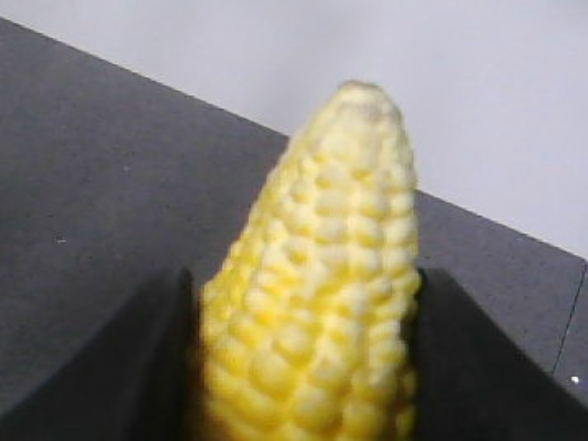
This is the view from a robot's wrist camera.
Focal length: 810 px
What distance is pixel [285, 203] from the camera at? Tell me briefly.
Seen from the camera, pixel [285, 203] lies at a depth of 11.1 centimeters.
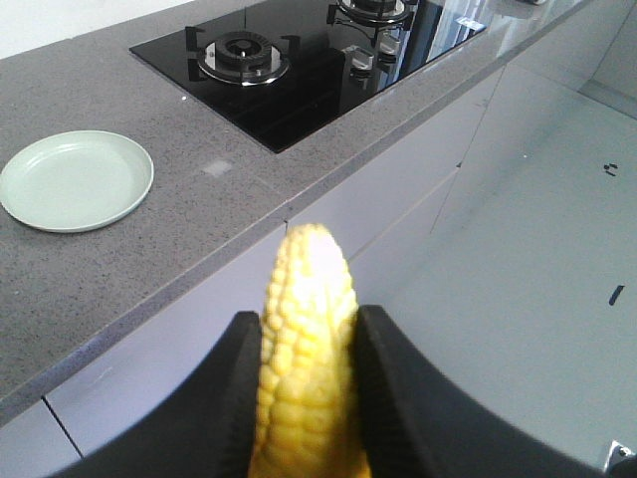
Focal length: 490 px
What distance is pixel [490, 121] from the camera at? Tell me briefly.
Seen from the camera, pixel [490, 121] lies at a depth of 136.8 centimeters.
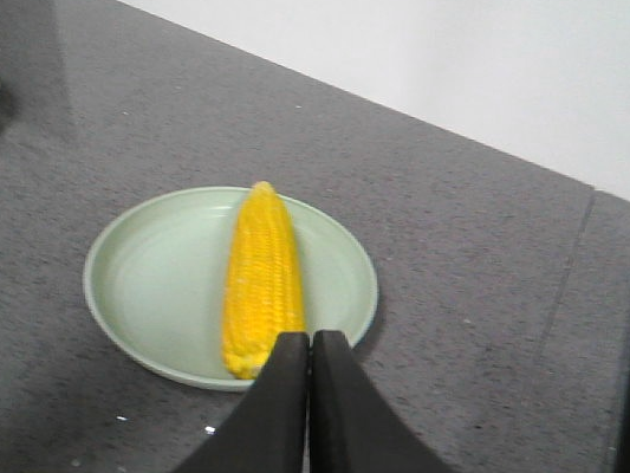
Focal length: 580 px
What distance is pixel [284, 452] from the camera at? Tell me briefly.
Seen from the camera, pixel [284, 452] lies at a depth of 7.4 centimeters.
